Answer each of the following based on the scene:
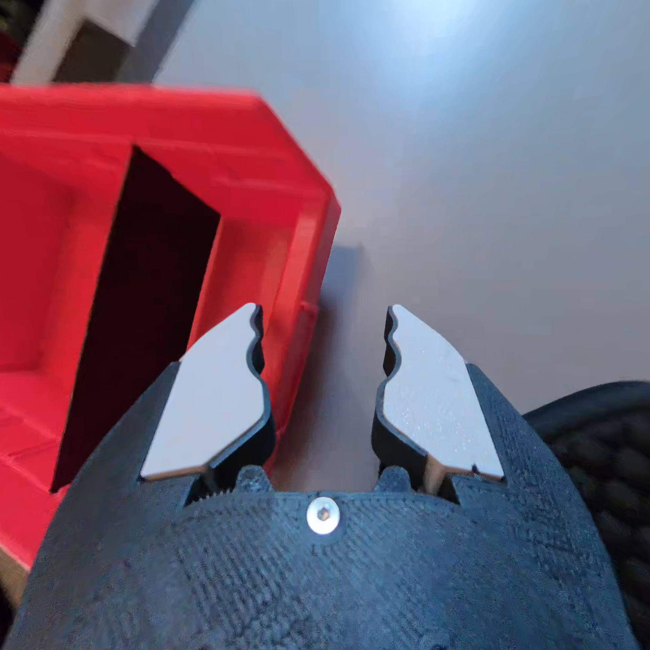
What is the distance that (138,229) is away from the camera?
15.8cm

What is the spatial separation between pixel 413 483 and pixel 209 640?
48 millimetres

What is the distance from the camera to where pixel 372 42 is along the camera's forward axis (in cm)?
19.3

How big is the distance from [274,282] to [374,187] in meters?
0.09

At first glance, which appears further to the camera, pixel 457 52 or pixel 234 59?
pixel 234 59

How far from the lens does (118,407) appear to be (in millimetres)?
173

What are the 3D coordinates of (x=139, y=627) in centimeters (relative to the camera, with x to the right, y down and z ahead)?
(-2.6, 4.2, 3.8)

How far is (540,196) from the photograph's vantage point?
0.521 feet

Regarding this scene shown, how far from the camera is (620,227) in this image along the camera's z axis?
0.15 meters

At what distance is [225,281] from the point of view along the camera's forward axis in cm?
20.8

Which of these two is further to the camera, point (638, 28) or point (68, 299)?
point (68, 299)

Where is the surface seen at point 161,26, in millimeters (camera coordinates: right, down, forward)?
(-148, -270, 252)

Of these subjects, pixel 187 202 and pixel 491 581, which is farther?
pixel 187 202

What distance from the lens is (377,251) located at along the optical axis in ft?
0.61

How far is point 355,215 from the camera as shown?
0.627ft

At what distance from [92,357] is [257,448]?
139 mm

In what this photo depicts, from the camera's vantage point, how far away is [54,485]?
15.2cm

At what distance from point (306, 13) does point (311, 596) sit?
1.056ft

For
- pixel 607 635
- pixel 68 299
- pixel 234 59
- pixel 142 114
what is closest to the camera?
pixel 607 635

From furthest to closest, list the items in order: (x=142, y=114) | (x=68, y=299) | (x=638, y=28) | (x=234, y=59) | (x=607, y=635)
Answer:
(x=68, y=299) > (x=234, y=59) > (x=638, y=28) > (x=142, y=114) > (x=607, y=635)

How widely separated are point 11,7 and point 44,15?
7.030 feet

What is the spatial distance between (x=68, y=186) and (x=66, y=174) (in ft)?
0.13

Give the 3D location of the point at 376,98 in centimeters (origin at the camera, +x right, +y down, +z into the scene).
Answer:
(3.6, -15.5, 19.1)
